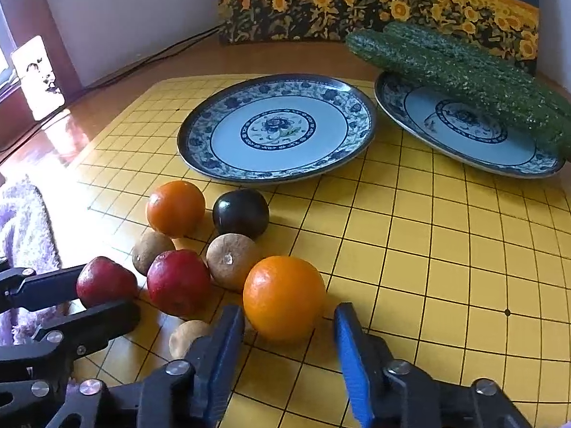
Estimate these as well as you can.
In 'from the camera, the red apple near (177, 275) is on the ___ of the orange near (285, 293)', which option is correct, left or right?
left

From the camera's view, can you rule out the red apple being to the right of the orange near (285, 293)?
yes

